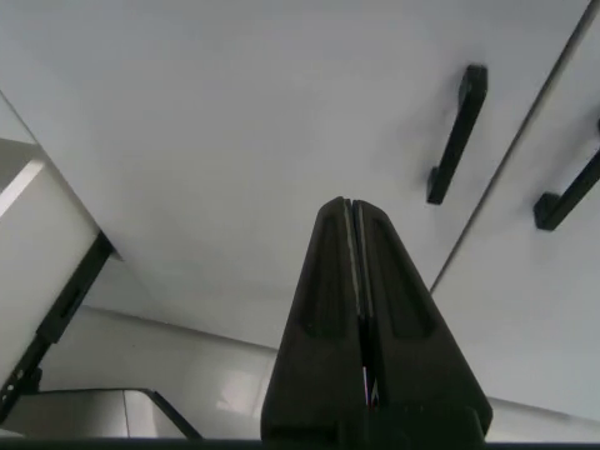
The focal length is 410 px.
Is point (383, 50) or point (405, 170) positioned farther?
point (405, 170)

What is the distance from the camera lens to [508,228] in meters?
0.295

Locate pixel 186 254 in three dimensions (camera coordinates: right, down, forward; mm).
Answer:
(-136, 35, 498)

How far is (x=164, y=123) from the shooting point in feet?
1.071

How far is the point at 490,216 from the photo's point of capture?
0.291 meters

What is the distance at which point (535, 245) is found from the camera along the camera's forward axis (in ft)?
0.991

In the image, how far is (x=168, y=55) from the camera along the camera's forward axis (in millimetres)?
268

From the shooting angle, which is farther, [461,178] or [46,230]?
[46,230]

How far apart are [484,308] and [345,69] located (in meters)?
0.277

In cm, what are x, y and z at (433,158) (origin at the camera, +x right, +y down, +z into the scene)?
(9.1, -4.6, 27.6)

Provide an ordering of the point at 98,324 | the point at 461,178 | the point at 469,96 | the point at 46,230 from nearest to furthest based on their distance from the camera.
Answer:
the point at 469,96 < the point at 461,178 < the point at 46,230 < the point at 98,324

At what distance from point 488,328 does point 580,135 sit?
258 mm

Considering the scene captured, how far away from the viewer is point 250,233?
0.422 meters

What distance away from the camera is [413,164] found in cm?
28.6

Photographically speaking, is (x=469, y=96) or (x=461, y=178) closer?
(x=469, y=96)

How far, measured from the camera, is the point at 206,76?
27.6 centimetres

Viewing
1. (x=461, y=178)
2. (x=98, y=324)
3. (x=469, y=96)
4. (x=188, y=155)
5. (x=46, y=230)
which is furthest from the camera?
(x=98, y=324)

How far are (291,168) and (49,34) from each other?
0.185m

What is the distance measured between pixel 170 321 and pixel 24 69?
48.2 cm

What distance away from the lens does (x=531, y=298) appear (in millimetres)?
359

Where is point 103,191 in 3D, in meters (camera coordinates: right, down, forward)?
(-0.207, -0.035, 0.439)

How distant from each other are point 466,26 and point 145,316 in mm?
662

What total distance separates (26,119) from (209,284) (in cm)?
27.5
